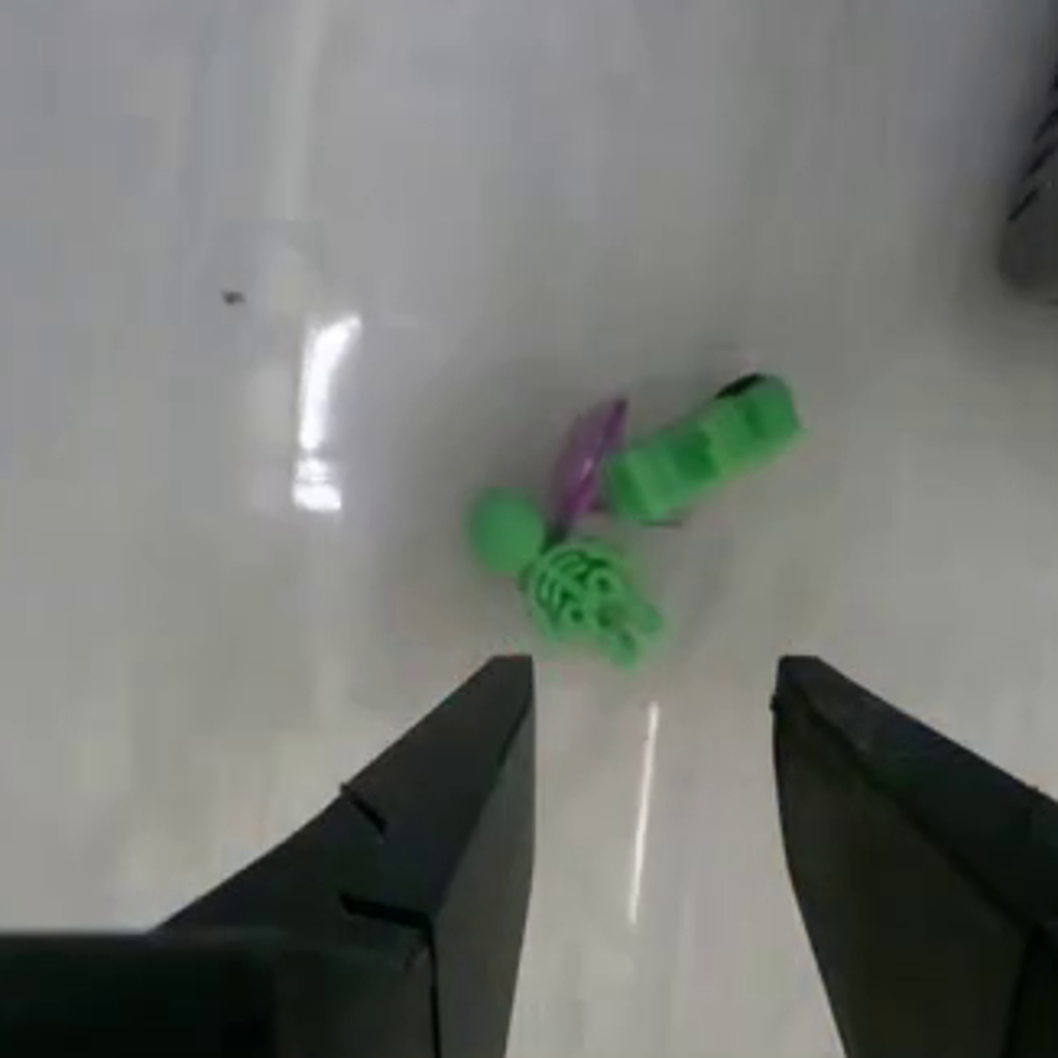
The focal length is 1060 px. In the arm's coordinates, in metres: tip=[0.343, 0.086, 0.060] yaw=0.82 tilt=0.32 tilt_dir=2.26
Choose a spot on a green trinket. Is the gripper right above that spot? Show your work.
Green trinket: at (634, 494)
Going straight down, the gripper lands at: (631, 642)
Gap right in the picture ≈ -0.001 m
Gap up in the picture ≈ 0.023 m
Picture right, in the arm's axes = (cos(yaw), sin(yaw)) = (cos(0.82), sin(0.82)) = (0.682, 0.731)
Picture up, in the arm's axes = (-sin(yaw), cos(yaw)) = (-0.731, 0.682)
Move = gap right × picture right + gap up × picture up = -0.001 × (0.682, 0.731) + 0.023 × (-0.731, 0.682) = (-0.017, 0.015) m
New position = tip + move = (0.343, 0.086) + (-0.017, 0.015) = (0.326, 0.101) m
Distance to move = √((-0.017)² + 0.015²) = 0.023 m
Lined up (within 0.02 m)? 0.023 ≥ 0.02, so no
